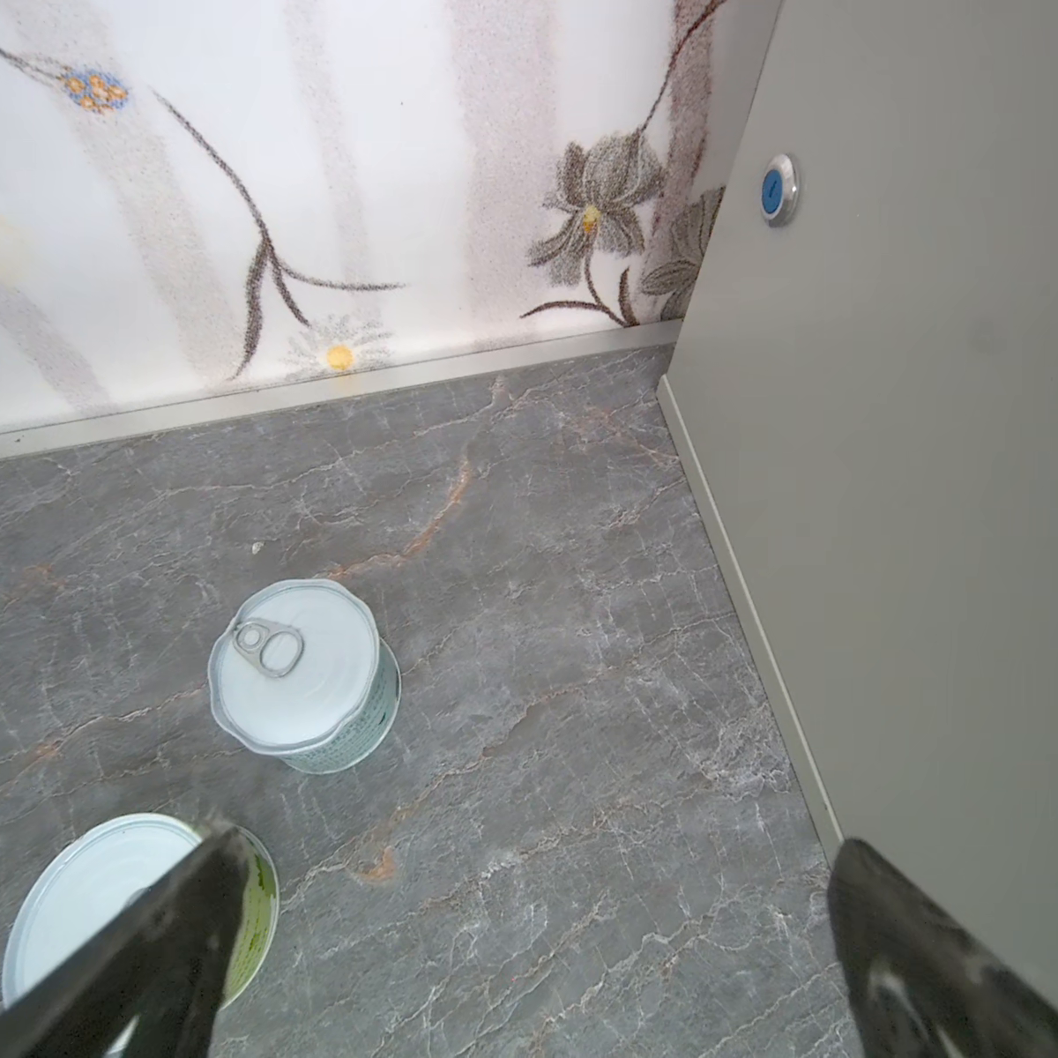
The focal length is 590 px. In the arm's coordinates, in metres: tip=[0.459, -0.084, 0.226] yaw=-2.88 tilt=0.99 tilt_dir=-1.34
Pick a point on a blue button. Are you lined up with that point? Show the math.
Blue button: pixel (778, 190)
Where the gripper would land if it went straight down: (509, 878)
Error right in the picture ≈ 0.108 m
Error up in the picture ≈ 0.230 m
Picture right, in the arm's axes = (cos(yaw), sin(yaw)) = (cos(-2.88), sin(-2.88)) = (-0.966, -0.259)
Picture up, in the arm's axes = (-sin(yaw), cos(yaw)) = (0.259, -0.966)
Move = error right × picture right + error up × picture up = 0.108 × (-0.966, -0.259) + 0.230 × (0.259, -0.966) = (-0.045, -0.250) m
New position = tip + move = (0.459, -0.084) + (-0.045, -0.250) = (0.414, -0.334) m
Distance to move = √((-0.045)² + (-0.250)²) = 0.254 m
Lined up (within 0.02 m)? 0.254 ≥ 0.02, so no
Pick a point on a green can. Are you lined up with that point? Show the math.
Green can: pixel (83, 895)
Where the gripper would land if it went straight down: (509, 878)
Error right in the picture ≈ -0.162 m
Error up in the picture ≈ -0.003 m
Picture right, in the arm's axes = (cos(yaw), sin(yaw)) = (cos(-2.88), sin(-2.88)) = (-0.966, -0.259)
Picture up, in the arm's axes = (-sin(yaw), cos(yaw)) = (0.259, -0.966)
Move = error right × picture right + error up × picture up = -0.162 × (-0.966, -0.259) + (-0.003) × (0.259, -0.966) = (0.156, 0.045) m
New position = tip + move = (0.459, -0.084) + (0.156, 0.045) = (0.615, -0.039) m
Distance to move = √(0.156² + 0.045²) = 0.162 m
Lined up (within 0.02 m)? 0.162 ≥ 0.02, so no
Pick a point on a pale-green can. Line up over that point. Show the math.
Pale-green can: pixel (306, 674)
Where the gripper would land if it went straight down: (509, 878)
Error right in the picture ≈ -0.093 m
Error up in the picture ≈ 0.076 m
Picture right, in the arm's axes = (cos(yaw), sin(yaw)) = (cos(-2.88), sin(-2.88)) = (-0.966, -0.259)
Picture up, in the arm's axes = (-sin(yaw), cos(yaw)) = (0.259, -0.966)
Move = error right × picture right + error up × picture up = -0.093 × (-0.966, -0.259) + 0.076 × (0.259, -0.966) = (0.110, -0.049) m
New position = tip + move = (0.459, -0.084) + (0.110, -0.049) = (0.569, -0.133) m
Distance to move = √(0.110² + (-0.049)²) = 0.120 m
Lined up already (within 0.02 m)? 0.120 ≥ 0.02, so no
